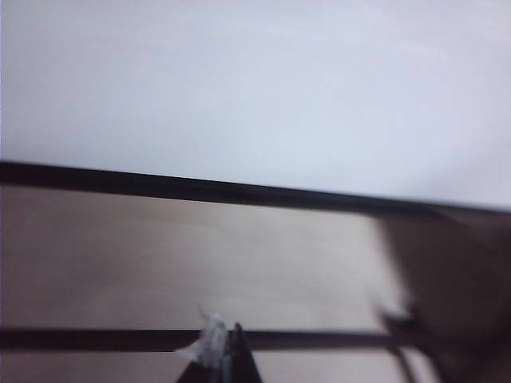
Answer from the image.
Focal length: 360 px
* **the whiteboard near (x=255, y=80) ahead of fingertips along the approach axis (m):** 0.329
